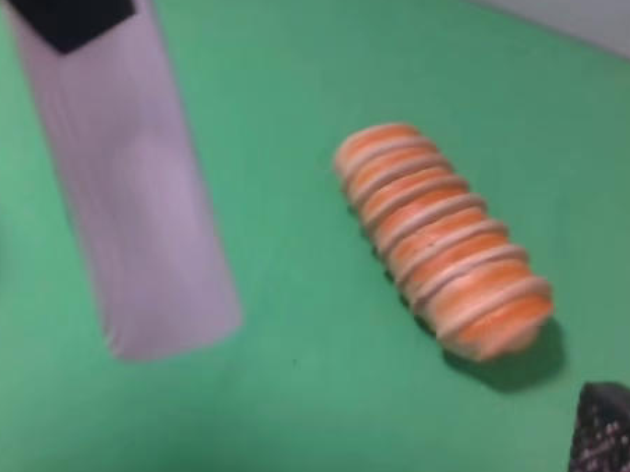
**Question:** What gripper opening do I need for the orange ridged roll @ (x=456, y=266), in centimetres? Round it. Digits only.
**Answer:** 6

